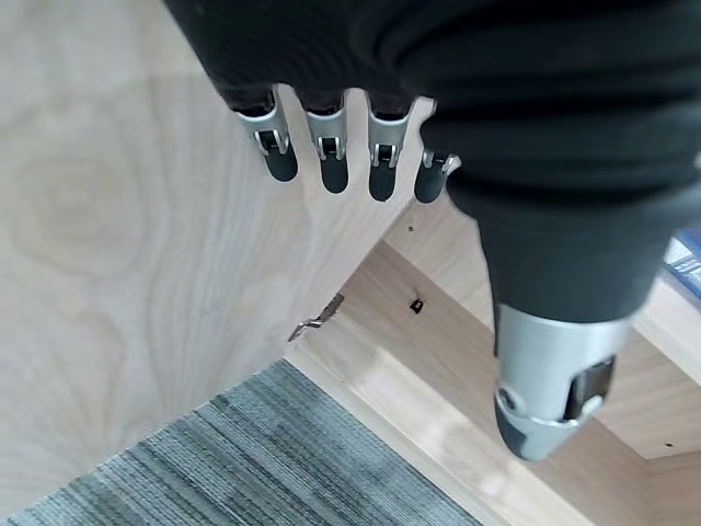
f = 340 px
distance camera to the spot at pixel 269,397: 52.7 centimeters
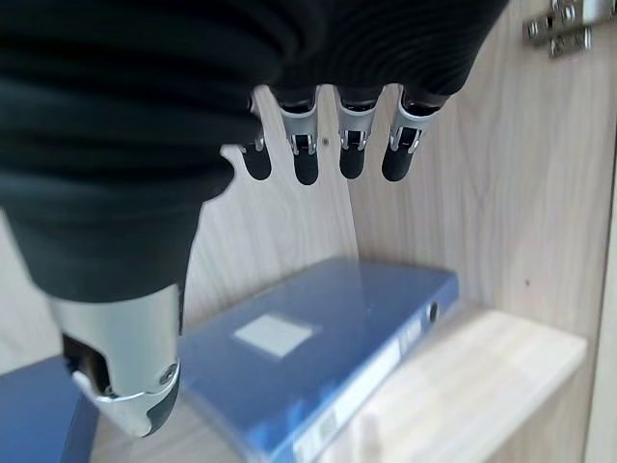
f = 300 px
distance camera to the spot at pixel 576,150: 25.9 centimeters
